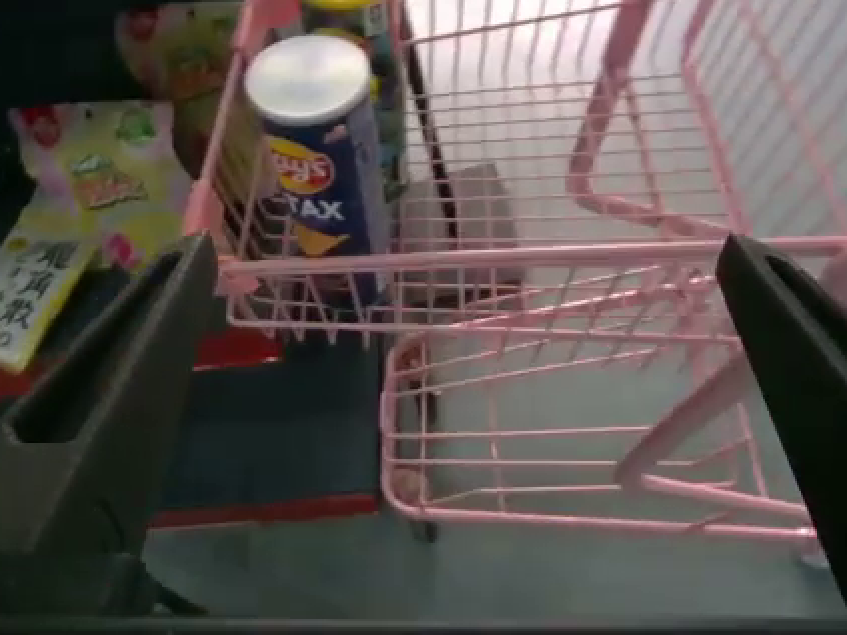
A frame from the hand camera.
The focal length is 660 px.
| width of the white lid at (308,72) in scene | 0.068 metres |
